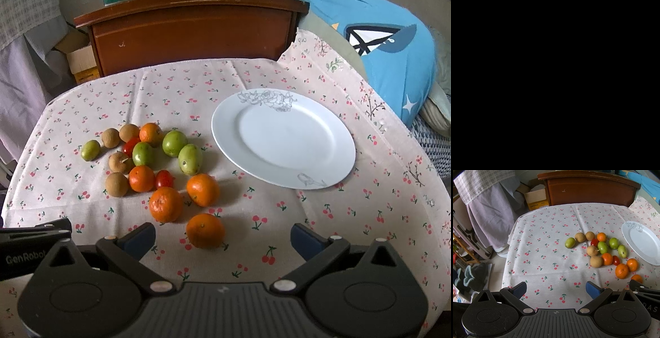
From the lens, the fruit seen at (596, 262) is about 20.0 centimeters away.
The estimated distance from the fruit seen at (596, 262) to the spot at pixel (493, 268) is 77.5 centimeters.
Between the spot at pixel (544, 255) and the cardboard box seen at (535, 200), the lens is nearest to the spot at pixel (544, 255).
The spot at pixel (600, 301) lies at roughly 7.0 centimeters from the camera.
